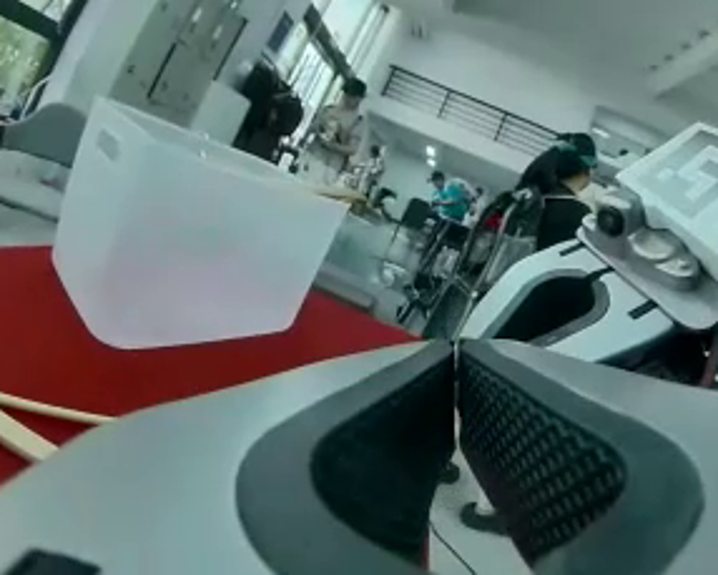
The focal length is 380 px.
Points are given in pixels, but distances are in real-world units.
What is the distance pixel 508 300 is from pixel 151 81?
2896 millimetres

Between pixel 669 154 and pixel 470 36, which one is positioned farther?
pixel 470 36

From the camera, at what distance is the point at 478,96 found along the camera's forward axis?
366.9 centimetres

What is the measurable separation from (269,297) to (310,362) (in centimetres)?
11.5

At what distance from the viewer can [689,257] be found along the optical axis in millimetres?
137

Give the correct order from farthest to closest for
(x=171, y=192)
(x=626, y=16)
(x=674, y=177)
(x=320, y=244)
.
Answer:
1. (x=626, y=16)
2. (x=320, y=244)
3. (x=171, y=192)
4. (x=674, y=177)

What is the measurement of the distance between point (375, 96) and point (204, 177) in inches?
159.47

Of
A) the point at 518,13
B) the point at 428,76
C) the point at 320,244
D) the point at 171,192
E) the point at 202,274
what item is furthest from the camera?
the point at 428,76

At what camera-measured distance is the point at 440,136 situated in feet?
12.630

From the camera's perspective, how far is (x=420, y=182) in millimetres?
4330

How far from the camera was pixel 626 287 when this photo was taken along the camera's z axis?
0.537ft

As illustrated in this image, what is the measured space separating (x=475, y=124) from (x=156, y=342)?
402.8 cm

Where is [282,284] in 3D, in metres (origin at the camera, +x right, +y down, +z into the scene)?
(-0.119, -0.002, 0.621)

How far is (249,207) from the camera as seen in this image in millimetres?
474

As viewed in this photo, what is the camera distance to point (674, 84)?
1985mm

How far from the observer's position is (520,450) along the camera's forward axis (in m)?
0.092

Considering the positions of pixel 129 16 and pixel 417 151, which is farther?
pixel 417 151

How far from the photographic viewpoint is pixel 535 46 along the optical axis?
8.266 feet

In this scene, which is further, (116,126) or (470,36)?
(470,36)

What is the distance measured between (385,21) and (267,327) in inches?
168.34

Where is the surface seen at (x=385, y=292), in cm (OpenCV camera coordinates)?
(23.3, 5.0, 354.8)

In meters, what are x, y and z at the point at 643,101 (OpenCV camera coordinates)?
(2.482, -1.490, 2.419)

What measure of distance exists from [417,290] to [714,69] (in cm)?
316.4
